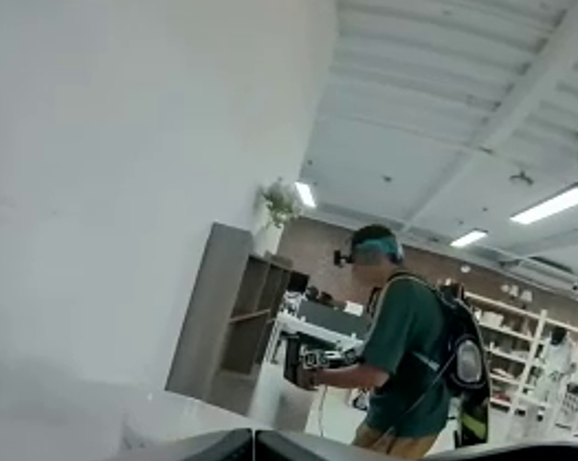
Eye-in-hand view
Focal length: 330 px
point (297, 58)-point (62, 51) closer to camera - point (62, 51)
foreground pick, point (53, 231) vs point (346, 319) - point (53, 231)
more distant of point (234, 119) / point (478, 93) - point (478, 93)
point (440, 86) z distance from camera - 2.2 m
